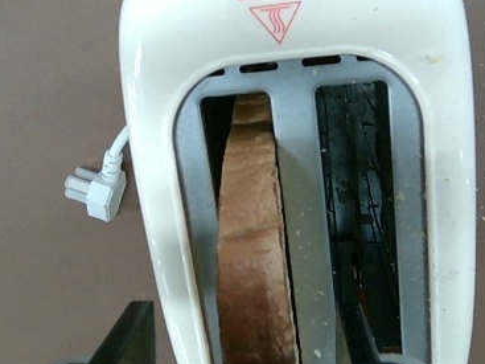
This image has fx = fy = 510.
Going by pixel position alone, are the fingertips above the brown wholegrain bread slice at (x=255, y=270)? no
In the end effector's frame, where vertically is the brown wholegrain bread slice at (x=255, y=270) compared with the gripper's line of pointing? 1.1 inches up
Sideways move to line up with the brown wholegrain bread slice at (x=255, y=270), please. 0.2 inches to the right
